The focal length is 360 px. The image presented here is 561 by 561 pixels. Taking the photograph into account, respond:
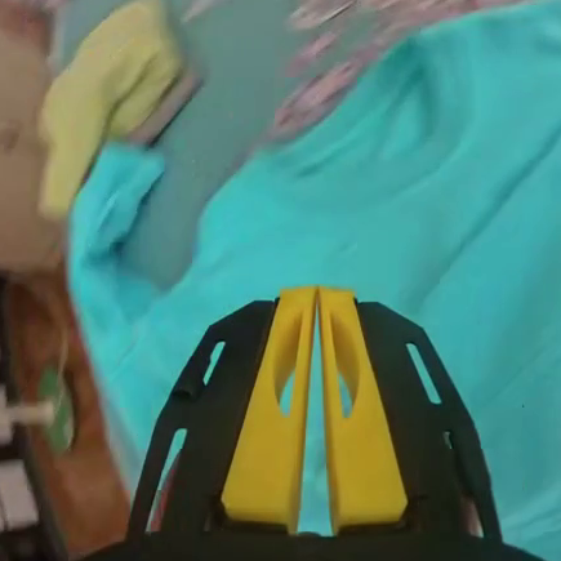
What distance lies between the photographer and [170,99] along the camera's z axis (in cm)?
46.7

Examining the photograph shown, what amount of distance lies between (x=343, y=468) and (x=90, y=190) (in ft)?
1.61

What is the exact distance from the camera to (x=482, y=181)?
0.738 feet

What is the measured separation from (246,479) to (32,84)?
1378 millimetres

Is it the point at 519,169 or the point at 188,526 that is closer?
the point at 188,526

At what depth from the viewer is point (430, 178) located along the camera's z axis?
252mm

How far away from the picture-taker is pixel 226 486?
0.07 meters

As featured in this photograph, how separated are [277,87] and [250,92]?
40 mm

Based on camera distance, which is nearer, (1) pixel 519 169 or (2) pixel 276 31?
(1) pixel 519 169

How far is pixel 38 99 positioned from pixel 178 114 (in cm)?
94.7

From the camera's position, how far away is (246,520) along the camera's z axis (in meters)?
0.06

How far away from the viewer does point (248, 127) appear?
0.39 meters

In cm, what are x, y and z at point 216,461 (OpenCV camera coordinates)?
(-1.4, 3.7, 6.9)

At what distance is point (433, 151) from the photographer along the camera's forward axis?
25.8 cm

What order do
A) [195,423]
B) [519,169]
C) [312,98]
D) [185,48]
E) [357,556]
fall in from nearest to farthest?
[357,556]
[195,423]
[519,169]
[312,98]
[185,48]

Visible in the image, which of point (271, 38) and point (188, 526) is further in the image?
point (271, 38)

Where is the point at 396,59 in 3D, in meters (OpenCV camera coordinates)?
(0.095, -0.192, 0.271)

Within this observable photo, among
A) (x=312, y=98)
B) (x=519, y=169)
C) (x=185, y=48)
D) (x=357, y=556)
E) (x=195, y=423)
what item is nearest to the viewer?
(x=357, y=556)

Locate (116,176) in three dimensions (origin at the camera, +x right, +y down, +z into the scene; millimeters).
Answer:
(-218, -137, 447)

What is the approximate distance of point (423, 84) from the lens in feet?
0.88

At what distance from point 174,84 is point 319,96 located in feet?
0.80

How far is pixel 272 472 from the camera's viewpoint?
0.219 feet

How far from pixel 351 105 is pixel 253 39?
215 mm
